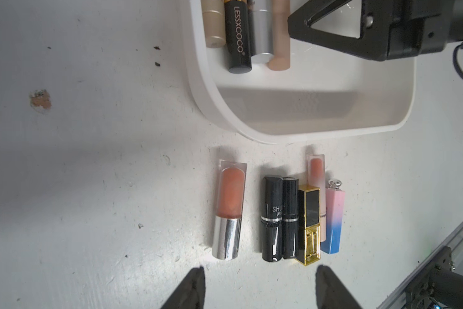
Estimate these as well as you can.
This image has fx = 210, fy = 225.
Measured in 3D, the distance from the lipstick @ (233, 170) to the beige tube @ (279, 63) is 107 millimetres.
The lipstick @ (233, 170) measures 22 millimetres across.
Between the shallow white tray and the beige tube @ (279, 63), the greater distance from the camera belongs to the shallow white tray.
